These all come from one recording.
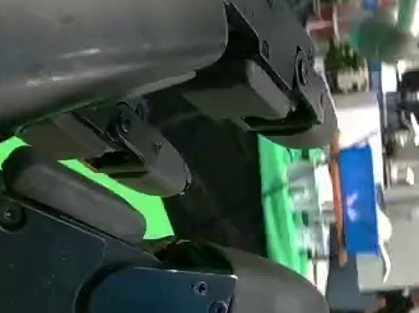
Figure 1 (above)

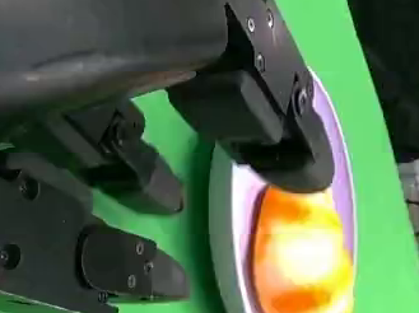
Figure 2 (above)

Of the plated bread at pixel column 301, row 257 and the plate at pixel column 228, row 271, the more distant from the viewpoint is the plated bread.
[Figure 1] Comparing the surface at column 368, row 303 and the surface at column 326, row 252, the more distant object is the surface at column 368, row 303.
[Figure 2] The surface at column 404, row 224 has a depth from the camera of 649 mm.
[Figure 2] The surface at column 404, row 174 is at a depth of 1046 mm.
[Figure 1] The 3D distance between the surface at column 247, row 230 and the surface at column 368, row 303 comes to 1038 mm.
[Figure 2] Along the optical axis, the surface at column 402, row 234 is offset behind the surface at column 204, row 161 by 373 mm.
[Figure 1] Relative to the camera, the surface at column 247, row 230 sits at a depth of 1000 mm.
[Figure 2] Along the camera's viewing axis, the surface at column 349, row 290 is 285 mm out.
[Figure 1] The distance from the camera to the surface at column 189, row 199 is 995 mm.
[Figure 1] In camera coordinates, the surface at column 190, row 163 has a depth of 959 mm.
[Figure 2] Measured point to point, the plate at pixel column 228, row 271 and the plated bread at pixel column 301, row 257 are 55 mm apart.
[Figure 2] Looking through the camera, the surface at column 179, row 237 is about 235 mm away.
